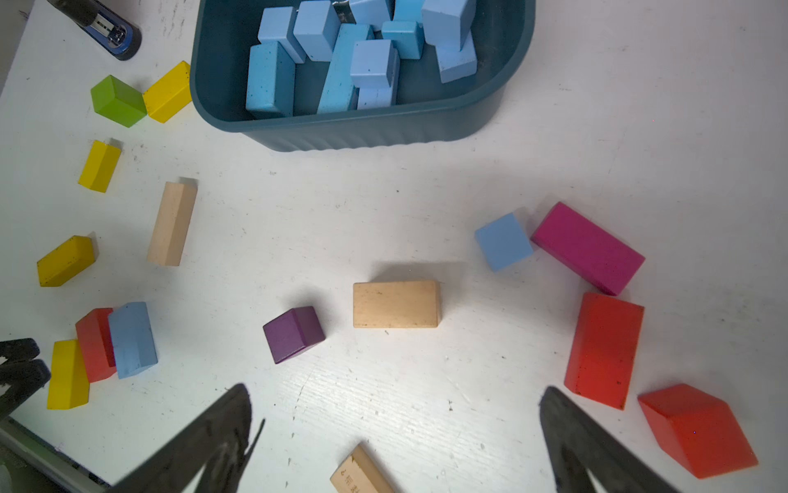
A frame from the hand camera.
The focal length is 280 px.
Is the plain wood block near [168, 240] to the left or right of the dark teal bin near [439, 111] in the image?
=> Left.
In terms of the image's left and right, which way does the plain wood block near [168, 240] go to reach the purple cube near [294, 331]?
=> Right.
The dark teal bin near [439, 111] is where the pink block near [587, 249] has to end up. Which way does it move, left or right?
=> Left.
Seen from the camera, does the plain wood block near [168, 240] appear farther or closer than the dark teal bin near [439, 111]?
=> Farther.
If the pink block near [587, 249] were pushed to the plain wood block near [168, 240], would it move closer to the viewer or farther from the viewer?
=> Farther.
